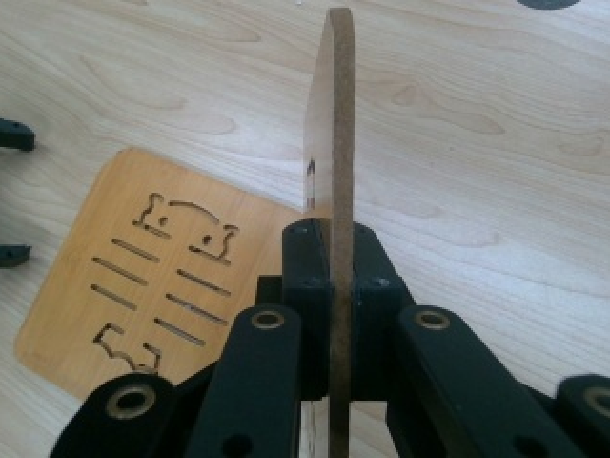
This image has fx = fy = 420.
If you measured straight from pixel (386, 104) to the board at (332, 144) with a ruler, what would you get in m? Return JSON.

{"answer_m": 0.183}

Estimate how far from the lens pixel (174, 193) is. (Unit: m) Return JSON.

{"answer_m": 0.249}

i need the depth for pixel (206, 252)
(Unit: m) Return JSON.

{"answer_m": 0.237}

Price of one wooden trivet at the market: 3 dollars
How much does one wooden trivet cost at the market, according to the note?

3 dollars

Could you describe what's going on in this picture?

A black gripper is holding a thin brown board upright, seen edge-on, above a light wood-grain surface. A square wooden piece with rounded corners and cut-out slots lies flat on the surface to the left. Small dark parts of something else poke in at the left edge.

Judge whether the board at (332, 144) lies more than 0.1m away from the camera. Return JSON.

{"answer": false}

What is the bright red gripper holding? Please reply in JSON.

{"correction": "the gripper is black, not bright red", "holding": "a thin brown board, seen edge-on"}

